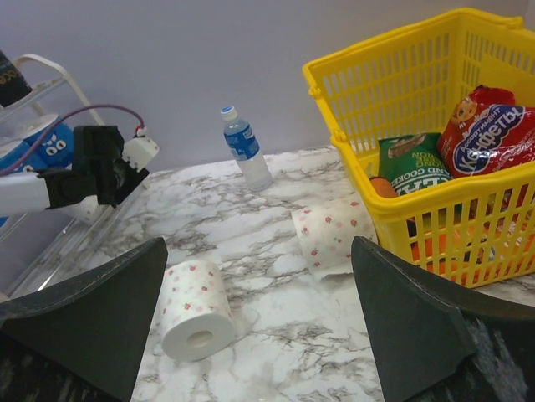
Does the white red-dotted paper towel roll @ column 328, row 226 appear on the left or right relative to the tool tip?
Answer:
Right
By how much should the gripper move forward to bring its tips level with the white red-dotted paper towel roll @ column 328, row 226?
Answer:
216 millimeters
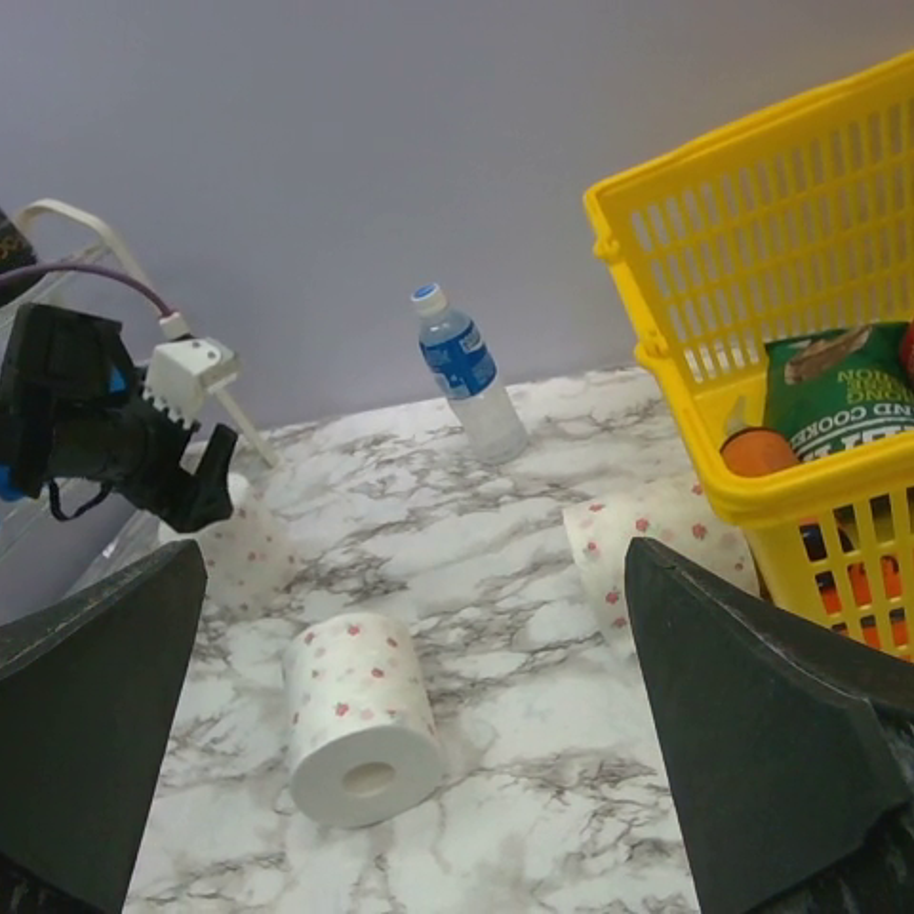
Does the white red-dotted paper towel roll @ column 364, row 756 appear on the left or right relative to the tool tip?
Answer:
Left
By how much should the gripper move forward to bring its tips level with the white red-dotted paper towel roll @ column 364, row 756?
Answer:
93 millimeters
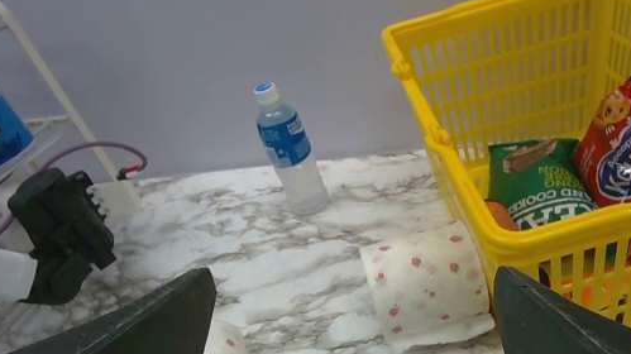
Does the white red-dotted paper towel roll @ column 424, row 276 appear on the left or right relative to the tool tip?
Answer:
Right
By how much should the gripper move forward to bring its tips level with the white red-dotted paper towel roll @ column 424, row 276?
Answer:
194 millimeters
